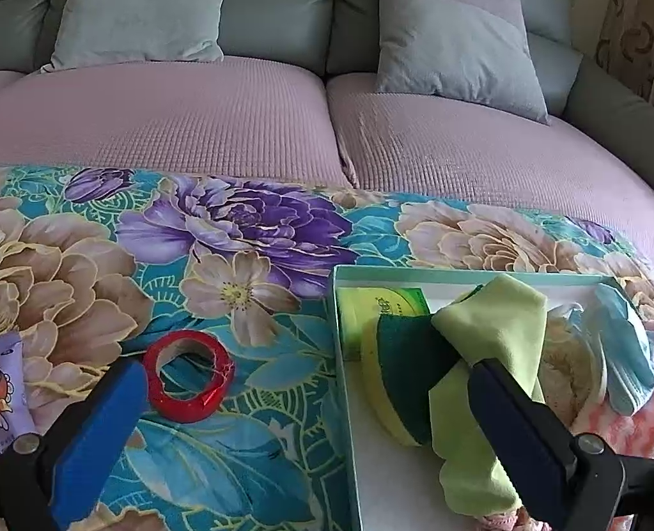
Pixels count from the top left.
Query: Which object, point x=201, y=55 or point x=236, y=505, has more distance to the camera?
Result: Point x=201, y=55 is further.
Query: Determine the distance from point x=190, y=121 to point x=509, y=501.
Result: 516 mm
Query: Point x=509, y=501 — depth?
Result: I'd say 150 mm.
Query: Is the gap between the camera and point x=209, y=137 smaller than 900 mm? Yes or no?
Result: yes
Query: Please determine how far apart point x=236, y=505 and point x=225, y=478 are.
Result: approx 16 mm
Query: How far back from the lens is point x=190, y=121?
Result: Depth: 470 mm.
Query: Could you estimate how far point x=50, y=404 is from the camera?
Result: Looks like 181 mm.
